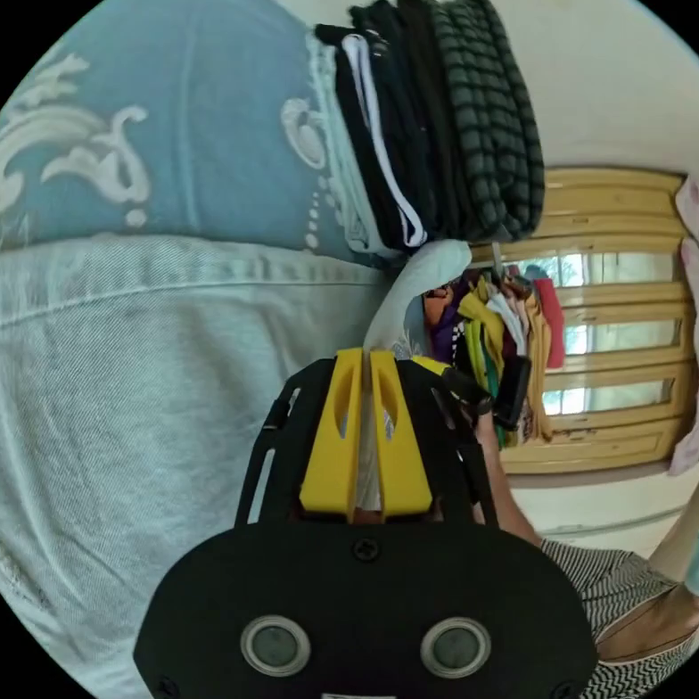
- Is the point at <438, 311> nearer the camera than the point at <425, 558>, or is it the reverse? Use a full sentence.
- Of the two, the point at <438, 311> and the point at <425, 558>, the one nearest the camera is the point at <425, 558>.
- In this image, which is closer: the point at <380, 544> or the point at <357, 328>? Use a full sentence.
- Between the point at <380, 544> and the point at <357, 328>, the one more in the foreground is the point at <380, 544>.
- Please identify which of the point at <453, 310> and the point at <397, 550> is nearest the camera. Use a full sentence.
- Looking at the point at <453, 310> and the point at <397, 550>, what sits nearer the lens is the point at <397, 550>.
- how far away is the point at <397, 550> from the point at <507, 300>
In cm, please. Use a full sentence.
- The vector from the point at <507, 300> to the point at <397, 550> has a length of 50.4 centimetres.
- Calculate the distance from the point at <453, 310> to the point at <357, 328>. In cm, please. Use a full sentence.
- Between the point at <453, 310> and the point at <357, 328>, the distance is 23.7 centimetres.
